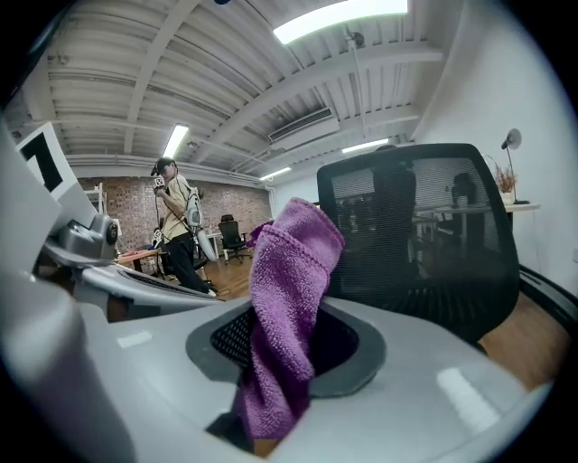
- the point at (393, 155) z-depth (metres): 0.27
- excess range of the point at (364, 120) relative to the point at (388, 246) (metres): 1.96
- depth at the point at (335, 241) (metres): 0.10
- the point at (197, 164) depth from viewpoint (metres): 3.04
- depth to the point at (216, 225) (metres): 3.87
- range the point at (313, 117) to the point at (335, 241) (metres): 3.00
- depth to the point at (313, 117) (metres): 2.14
